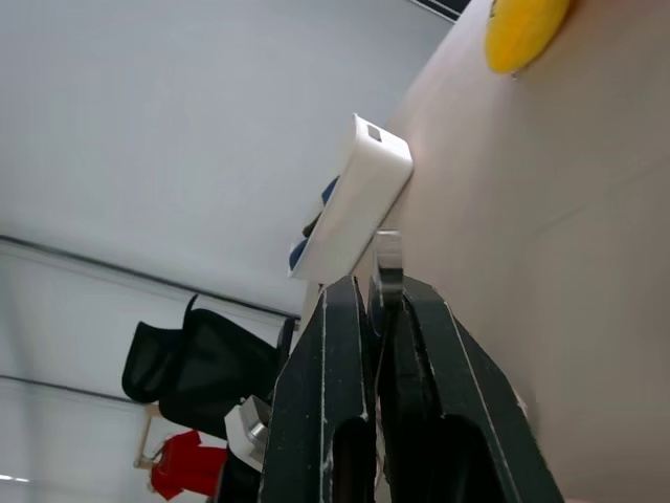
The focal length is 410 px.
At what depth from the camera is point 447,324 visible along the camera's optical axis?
70 millimetres

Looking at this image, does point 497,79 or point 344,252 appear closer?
point 497,79

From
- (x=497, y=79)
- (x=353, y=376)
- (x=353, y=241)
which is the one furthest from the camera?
(x=353, y=241)

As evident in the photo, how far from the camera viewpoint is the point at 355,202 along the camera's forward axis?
53.6 centimetres

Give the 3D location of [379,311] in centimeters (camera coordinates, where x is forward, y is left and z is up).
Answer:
(7.2, -0.9, -1.1)

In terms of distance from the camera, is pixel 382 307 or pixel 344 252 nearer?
pixel 382 307

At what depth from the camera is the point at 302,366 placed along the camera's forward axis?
6.6cm

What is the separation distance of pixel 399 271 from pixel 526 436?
30mm

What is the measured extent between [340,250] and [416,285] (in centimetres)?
50.4

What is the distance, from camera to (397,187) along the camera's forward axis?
0.541 metres

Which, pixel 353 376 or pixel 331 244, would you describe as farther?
pixel 331 244

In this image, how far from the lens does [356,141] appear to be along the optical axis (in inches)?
20.39

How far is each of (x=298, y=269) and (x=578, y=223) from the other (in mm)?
444

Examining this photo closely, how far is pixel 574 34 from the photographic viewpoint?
0.294m

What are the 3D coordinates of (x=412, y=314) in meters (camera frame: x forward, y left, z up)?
(0.074, -0.015, -0.011)

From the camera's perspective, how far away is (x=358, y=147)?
0.516 metres

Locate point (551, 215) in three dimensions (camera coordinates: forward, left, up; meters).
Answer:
(0.266, -0.144, 0.023)

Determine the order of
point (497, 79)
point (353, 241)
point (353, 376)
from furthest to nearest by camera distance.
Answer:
1. point (353, 241)
2. point (497, 79)
3. point (353, 376)

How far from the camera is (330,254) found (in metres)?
0.595

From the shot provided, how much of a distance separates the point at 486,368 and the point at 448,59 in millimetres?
579

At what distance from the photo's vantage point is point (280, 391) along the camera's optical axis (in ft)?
0.206

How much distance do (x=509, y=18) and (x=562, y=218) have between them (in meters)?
0.175

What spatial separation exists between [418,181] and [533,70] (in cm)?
20.1
